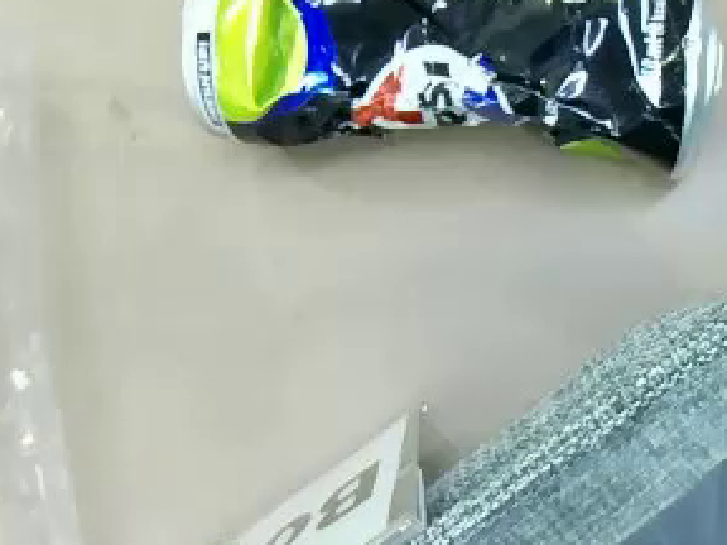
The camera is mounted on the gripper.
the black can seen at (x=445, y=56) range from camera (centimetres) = 21.3
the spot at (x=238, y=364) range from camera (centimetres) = 26.7
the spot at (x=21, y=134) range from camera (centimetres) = 29.8
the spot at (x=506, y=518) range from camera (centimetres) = 16.7
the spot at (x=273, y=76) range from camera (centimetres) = 22.7
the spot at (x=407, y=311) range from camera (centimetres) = 25.5
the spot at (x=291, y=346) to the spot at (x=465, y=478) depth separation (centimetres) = 7.9
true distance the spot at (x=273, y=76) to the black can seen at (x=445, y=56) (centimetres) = 4.4
